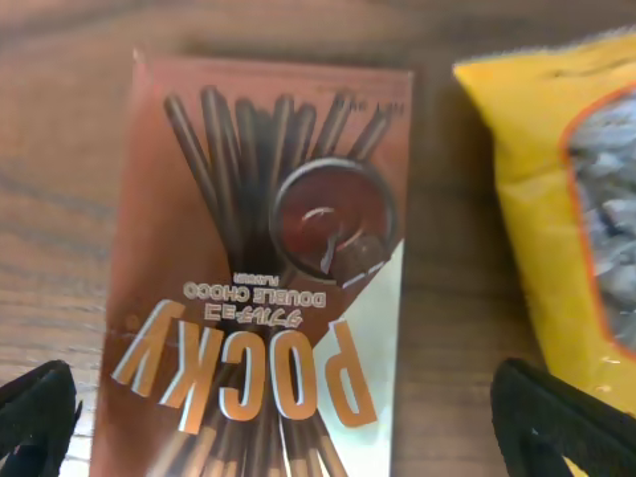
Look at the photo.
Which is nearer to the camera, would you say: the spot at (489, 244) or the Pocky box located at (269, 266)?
the Pocky box located at (269, 266)

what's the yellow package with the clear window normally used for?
It's normally used to hold a product and keep it visible through the window.

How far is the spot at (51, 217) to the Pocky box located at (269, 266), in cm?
7.9 centimetres

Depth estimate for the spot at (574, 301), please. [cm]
11.3 centimetres

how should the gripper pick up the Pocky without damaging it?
Grip it gently by its sides, since the thin carton can crush and the sticks inside can snap.

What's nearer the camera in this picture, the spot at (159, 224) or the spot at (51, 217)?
the spot at (159, 224)

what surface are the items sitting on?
a brown wood-grain surface

